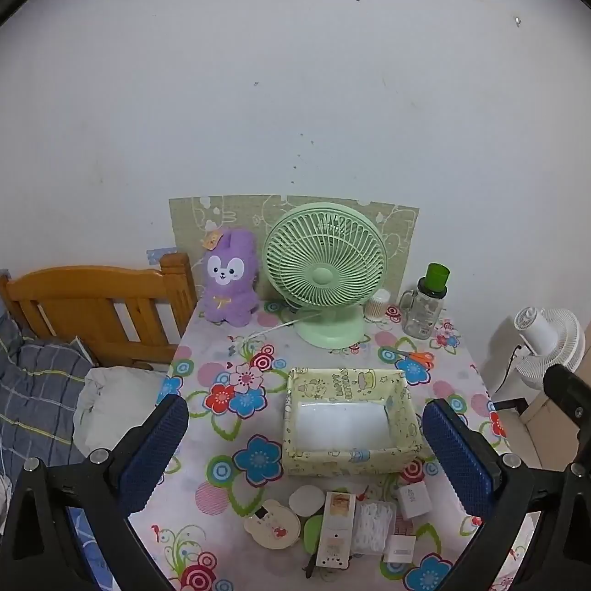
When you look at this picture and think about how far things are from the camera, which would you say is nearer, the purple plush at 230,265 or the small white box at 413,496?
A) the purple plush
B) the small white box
B)
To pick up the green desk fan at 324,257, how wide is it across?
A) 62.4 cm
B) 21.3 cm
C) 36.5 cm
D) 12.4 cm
B)
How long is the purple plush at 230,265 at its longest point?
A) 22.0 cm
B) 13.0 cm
A)
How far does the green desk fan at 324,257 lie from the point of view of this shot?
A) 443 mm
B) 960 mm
A)
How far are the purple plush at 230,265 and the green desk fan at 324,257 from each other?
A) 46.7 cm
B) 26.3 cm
B)
